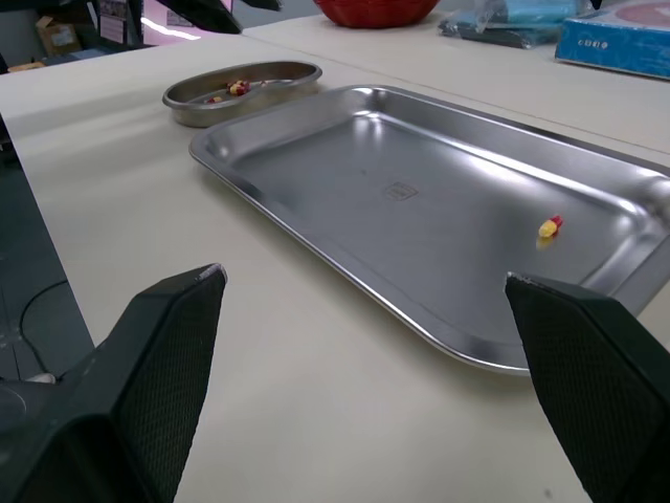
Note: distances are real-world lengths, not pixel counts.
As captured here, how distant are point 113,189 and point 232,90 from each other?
20.9cm

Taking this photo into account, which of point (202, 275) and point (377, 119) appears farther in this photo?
point (377, 119)

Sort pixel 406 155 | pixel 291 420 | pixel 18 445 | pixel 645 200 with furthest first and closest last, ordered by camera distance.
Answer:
pixel 406 155, pixel 645 200, pixel 291 420, pixel 18 445

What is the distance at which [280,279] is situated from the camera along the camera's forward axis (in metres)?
0.223

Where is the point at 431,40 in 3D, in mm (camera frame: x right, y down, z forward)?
(155, -346, 666)

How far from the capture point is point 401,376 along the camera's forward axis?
0.170 m

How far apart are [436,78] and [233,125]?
0.287 meters

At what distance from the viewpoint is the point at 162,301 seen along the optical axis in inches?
2.88

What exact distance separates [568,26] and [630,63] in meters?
0.087

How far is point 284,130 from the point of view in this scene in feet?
1.196

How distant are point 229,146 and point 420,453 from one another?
0.277 meters

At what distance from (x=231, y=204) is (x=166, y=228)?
4.6 cm

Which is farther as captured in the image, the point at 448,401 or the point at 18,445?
the point at 448,401

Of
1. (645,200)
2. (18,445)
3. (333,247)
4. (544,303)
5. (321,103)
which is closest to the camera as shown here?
(18,445)

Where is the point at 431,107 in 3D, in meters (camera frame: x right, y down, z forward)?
(0.085, -0.130, 0.367)

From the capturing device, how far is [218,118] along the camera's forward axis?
0.400 metres

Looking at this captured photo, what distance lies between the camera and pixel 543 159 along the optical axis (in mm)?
298

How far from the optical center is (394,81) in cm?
50.1

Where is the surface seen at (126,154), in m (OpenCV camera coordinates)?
(-0.191, -0.088, 0.368)

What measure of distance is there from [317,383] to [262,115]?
0.853ft

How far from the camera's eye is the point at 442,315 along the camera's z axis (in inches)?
7.69

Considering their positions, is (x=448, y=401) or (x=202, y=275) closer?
(x=202, y=275)

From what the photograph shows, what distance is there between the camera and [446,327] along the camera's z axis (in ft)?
0.543
